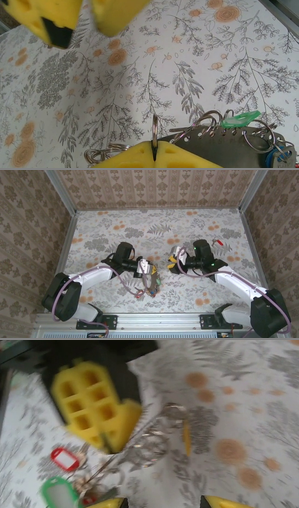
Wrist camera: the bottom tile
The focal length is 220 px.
How far does the red tag at pixel (65,459) lie from the point of view of this shot? (in m) Round it.
Answer:
Approximately 0.29 metres.
Would the red tag at pixel (65,459) make it through a 0.06 metres-wide passage? Answer yes or no.
Answer:
Yes.
